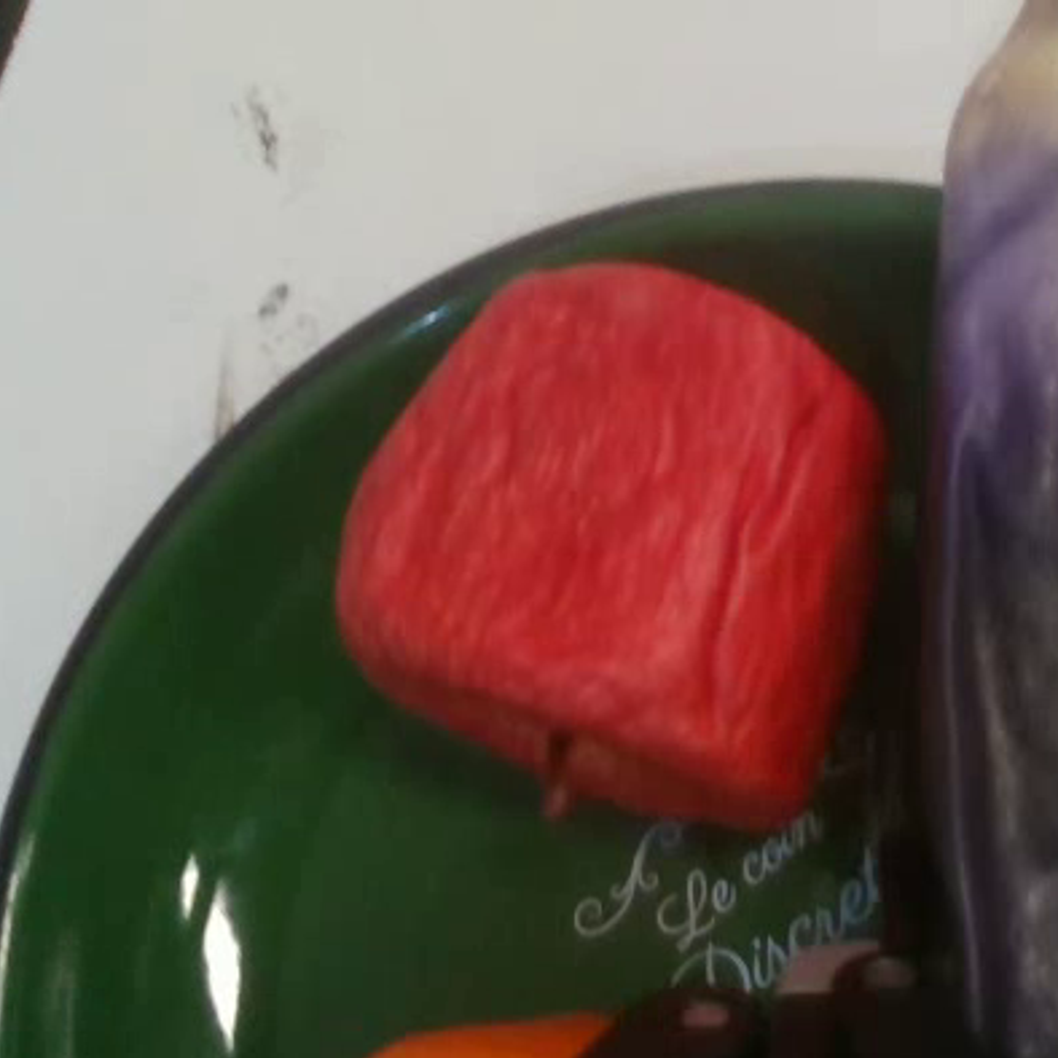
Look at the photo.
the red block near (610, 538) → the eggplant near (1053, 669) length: 62 millimetres
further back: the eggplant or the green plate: the green plate
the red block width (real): 68 millimetres
